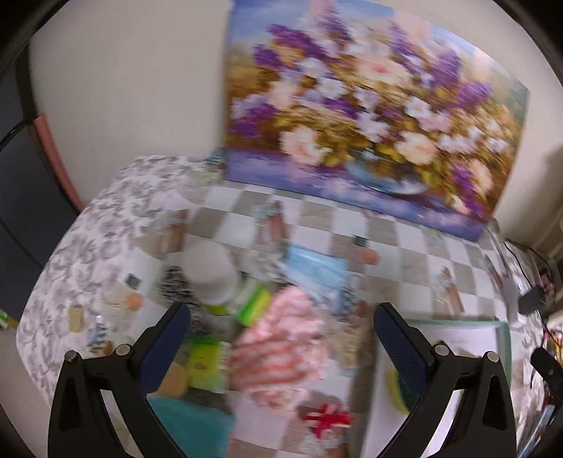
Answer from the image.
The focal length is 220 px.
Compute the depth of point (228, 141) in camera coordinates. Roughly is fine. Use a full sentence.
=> In this image, the depth of point (228, 141) is roughly 0.39 m.
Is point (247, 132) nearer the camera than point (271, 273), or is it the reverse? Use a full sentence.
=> The nearer to the camera, of point (247, 132) and point (271, 273), is point (271, 273).
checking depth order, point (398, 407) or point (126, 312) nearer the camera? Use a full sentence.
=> Of point (398, 407) and point (126, 312), the lower depth value goes to point (398, 407).
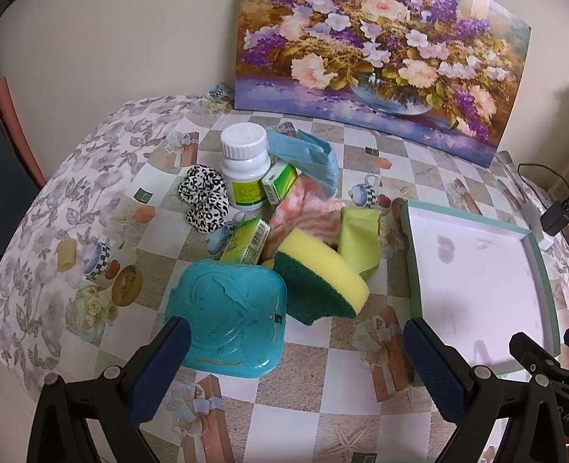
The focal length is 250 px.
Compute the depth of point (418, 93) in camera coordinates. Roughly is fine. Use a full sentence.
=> In this image, the depth of point (418, 93) is roughly 0.38 m.
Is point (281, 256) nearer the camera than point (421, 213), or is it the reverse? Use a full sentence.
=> The nearer to the camera, of point (281, 256) and point (421, 213), is point (281, 256).
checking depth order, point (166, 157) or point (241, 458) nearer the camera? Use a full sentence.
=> Of point (166, 157) and point (241, 458), the lower depth value goes to point (241, 458).
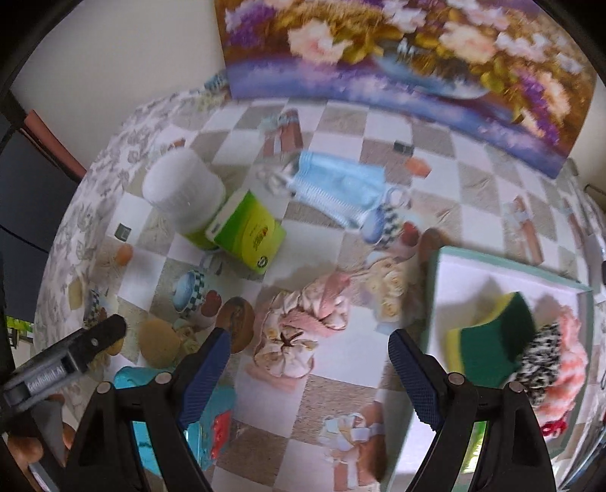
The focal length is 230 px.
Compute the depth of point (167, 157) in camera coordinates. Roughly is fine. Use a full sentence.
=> In this image, the depth of point (167, 157) is roughly 0.14 m.
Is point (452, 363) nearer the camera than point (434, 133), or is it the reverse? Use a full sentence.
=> The nearer to the camera, of point (452, 363) and point (434, 133), is point (452, 363).
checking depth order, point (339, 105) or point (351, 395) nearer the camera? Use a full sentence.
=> Of point (339, 105) and point (351, 395), the lower depth value goes to point (351, 395).
